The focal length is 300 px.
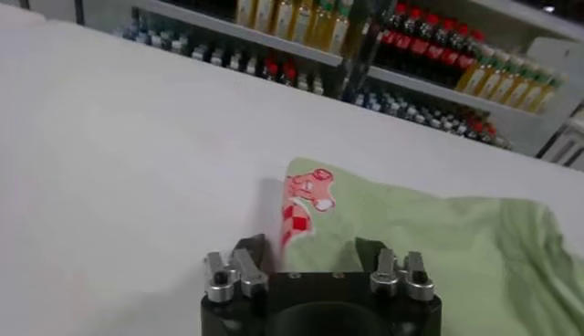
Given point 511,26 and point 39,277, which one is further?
point 511,26

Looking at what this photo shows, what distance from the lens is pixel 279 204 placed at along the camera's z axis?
0.281m

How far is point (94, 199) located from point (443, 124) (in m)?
1.449

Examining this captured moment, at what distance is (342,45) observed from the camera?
1.173 metres

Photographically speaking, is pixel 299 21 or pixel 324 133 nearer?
pixel 324 133

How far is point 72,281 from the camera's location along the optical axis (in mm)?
176

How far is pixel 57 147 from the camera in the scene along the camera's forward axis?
253 millimetres

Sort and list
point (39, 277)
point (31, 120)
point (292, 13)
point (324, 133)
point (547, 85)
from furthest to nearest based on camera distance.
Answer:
point (547, 85)
point (292, 13)
point (324, 133)
point (31, 120)
point (39, 277)

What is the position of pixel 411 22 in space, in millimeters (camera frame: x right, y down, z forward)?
(459, -576, 1144)

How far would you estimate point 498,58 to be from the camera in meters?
1.221

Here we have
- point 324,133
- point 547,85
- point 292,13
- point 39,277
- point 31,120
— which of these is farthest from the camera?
point 547,85

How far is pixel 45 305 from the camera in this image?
0.534ft

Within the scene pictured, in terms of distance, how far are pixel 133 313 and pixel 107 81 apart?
29.7cm

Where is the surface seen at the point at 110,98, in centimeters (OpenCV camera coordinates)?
(-20.3, -8.3, 33.4)

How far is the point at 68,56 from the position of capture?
0.379 meters

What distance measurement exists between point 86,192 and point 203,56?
44.31 inches

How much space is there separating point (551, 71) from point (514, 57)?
0.598 ft

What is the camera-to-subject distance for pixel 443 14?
1.386 meters

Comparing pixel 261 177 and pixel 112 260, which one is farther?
pixel 261 177

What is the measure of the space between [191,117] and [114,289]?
0.725 feet

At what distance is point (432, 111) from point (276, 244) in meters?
1.471

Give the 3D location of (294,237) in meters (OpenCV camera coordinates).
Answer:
(0.002, 0.054, 0.250)

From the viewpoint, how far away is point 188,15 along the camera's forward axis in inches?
41.24
